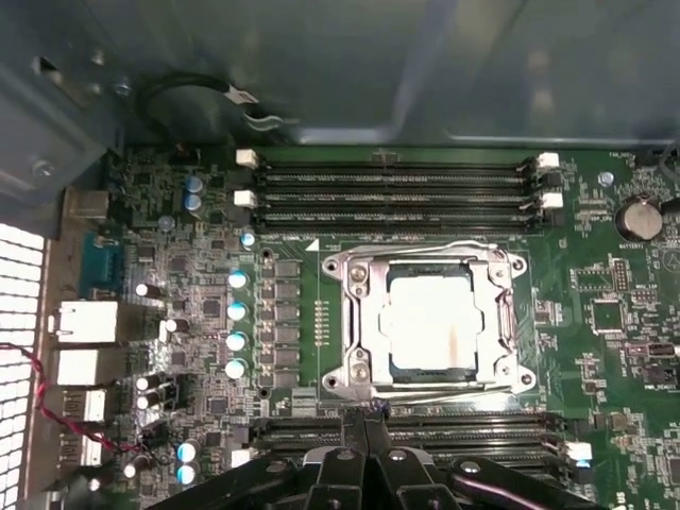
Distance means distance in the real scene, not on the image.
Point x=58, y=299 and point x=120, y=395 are 54 mm apart.
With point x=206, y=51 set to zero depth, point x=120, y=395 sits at 45 mm.
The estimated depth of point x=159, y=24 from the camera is 135 mm.
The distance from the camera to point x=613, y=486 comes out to 200 mm.
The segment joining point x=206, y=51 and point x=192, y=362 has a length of 136 mm.
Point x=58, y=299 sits 175 mm from the camera.
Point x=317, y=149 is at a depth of 221 mm.
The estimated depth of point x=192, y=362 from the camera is 201 mm.
